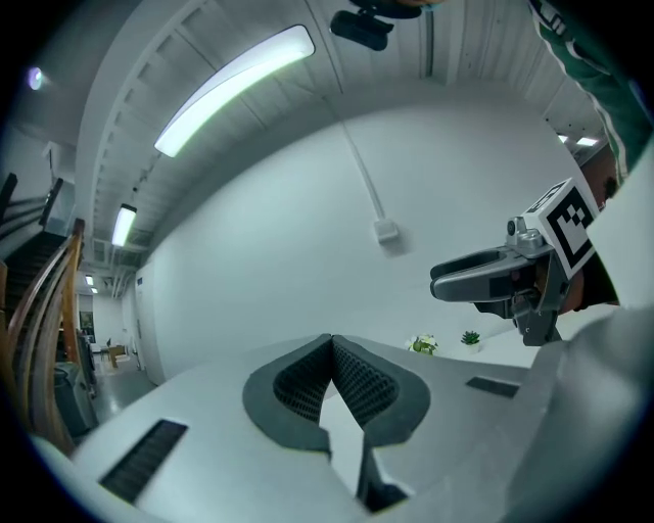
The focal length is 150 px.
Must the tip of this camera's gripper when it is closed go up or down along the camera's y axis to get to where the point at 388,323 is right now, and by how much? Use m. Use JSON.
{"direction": "down", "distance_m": 0.221}

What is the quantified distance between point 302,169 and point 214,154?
3.606 feet

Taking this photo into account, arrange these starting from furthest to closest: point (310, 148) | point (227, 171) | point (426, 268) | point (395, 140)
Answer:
point (227, 171) > point (310, 148) > point (395, 140) > point (426, 268)

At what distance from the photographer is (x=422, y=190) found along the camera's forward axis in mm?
637

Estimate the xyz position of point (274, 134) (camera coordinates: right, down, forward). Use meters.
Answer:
(-0.456, -1.033, 1.041)

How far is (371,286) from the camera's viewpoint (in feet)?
2.146

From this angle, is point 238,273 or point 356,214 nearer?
point 356,214

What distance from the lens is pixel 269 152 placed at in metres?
1.011

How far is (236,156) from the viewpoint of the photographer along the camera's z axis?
3.805ft

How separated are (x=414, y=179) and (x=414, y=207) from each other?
0.523 ft

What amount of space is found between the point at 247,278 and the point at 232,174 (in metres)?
0.956

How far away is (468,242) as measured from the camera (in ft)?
1.784

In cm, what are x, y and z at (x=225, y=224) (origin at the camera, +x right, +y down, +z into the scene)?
(-78.9, -26.3, 103.3)

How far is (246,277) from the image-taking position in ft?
2.900

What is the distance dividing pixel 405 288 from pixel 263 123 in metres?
1.627

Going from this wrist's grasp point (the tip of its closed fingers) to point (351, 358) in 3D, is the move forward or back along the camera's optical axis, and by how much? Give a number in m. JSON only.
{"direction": "back", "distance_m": 0.031}

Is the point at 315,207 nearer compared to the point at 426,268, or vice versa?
the point at 426,268

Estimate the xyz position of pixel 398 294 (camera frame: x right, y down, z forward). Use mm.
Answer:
(288, 152, 614)

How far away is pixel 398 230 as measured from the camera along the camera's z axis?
2.138 ft

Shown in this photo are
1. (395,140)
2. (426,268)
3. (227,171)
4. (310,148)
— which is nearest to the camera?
(426,268)

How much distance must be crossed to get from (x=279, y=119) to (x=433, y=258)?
5.090 ft

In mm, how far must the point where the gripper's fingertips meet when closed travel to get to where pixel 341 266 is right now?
602

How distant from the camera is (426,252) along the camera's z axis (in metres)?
0.600

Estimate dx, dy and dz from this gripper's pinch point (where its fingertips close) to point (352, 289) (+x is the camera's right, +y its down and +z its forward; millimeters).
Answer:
(92, 84, 569)

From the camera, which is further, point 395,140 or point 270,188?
point 270,188

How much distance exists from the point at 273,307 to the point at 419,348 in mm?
715

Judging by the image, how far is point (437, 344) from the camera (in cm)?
52.6
